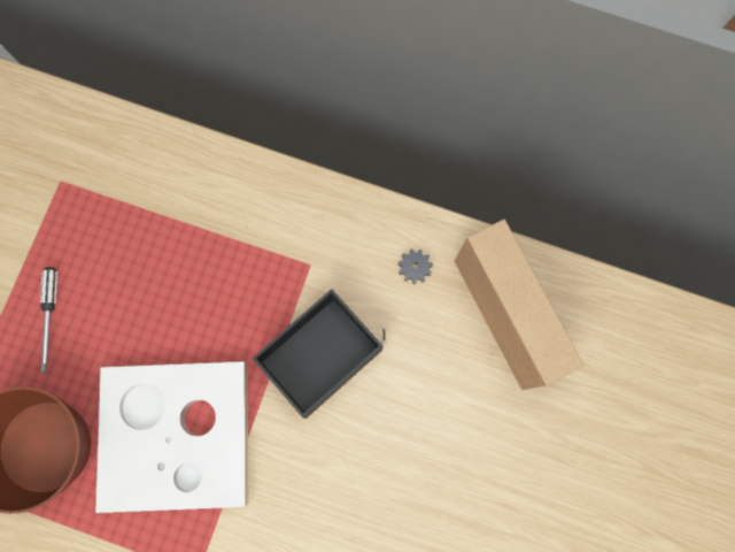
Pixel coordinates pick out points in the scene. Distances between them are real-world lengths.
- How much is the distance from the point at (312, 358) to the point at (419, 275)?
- About 16.2 cm
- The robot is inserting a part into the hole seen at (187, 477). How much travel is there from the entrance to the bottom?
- About 1.7 cm
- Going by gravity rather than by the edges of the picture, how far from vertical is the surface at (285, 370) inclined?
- About 90 degrees
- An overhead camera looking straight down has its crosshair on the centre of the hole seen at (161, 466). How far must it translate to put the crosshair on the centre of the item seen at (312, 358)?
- About 21.6 cm
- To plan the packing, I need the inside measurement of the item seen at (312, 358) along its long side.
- About 11.2 cm
